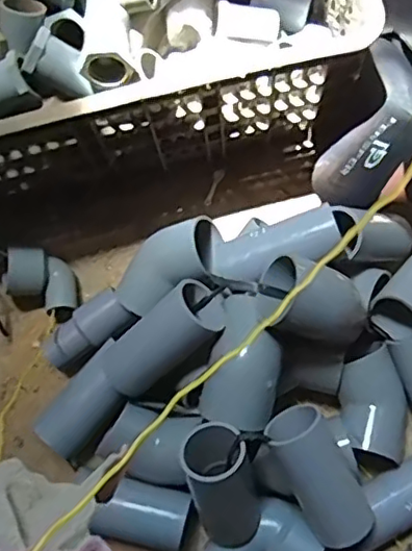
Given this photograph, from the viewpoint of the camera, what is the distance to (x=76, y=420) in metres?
0.61

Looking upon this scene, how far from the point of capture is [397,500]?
580 millimetres

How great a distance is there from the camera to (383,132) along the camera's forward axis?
597 millimetres

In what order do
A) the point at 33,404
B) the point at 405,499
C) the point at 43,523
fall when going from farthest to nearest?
the point at 33,404 → the point at 405,499 → the point at 43,523

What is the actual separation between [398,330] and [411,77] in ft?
0.93

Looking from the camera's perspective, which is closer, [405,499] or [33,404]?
[405,499]

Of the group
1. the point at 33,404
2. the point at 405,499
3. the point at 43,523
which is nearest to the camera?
the point at 43,523

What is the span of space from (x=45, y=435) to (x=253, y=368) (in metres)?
0.23

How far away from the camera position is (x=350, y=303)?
553 mm

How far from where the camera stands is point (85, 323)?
0.66 meters

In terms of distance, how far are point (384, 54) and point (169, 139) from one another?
254 millimetres

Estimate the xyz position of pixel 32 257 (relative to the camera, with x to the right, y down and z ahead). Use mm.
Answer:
(-185, -20, 673)

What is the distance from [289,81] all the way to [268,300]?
0.21m

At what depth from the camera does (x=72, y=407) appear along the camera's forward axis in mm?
613

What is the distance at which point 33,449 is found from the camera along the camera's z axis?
67.6 cm

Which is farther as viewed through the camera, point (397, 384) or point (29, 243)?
point (29, 243)

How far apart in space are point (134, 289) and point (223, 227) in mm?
126

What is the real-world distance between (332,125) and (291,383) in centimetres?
30.1

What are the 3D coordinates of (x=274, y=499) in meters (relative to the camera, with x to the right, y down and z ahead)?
(0.068, 0.218, 0.602)

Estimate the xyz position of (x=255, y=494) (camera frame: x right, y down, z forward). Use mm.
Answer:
(47, 204, 578)

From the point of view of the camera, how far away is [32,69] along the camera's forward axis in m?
0.54

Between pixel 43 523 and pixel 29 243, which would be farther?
pixel 29 243

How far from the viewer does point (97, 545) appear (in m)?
0.28
